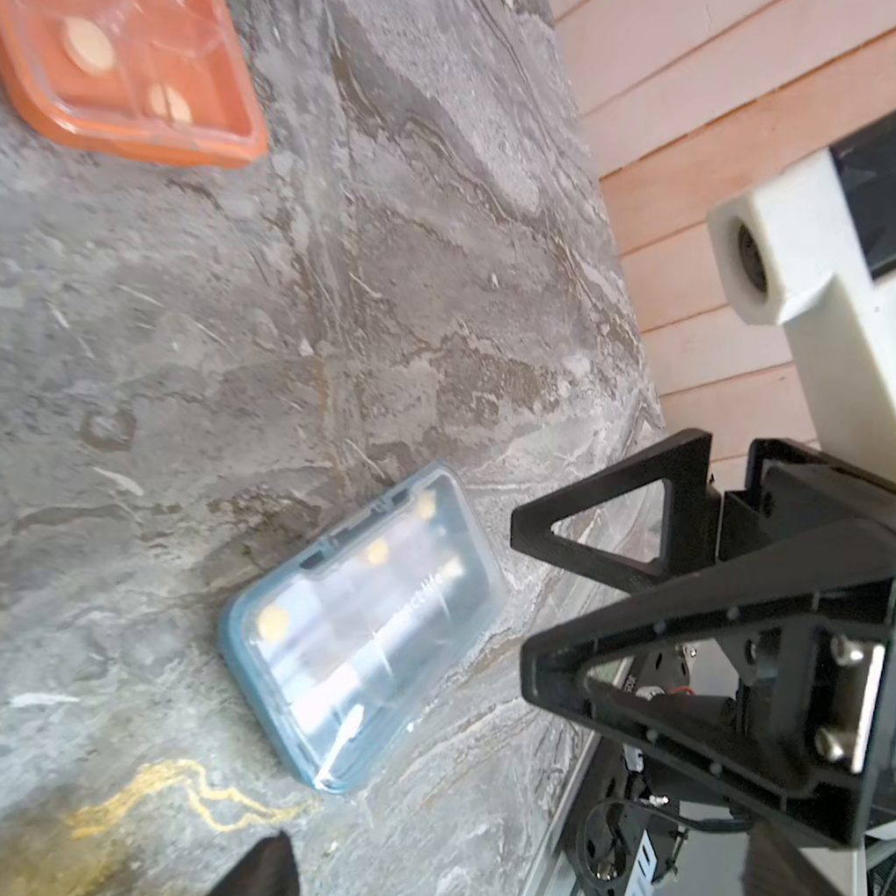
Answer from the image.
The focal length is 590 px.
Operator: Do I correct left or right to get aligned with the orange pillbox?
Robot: Left.
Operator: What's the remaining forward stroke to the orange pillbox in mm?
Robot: 127 mm.
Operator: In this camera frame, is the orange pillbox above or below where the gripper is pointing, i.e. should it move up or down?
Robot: Up.
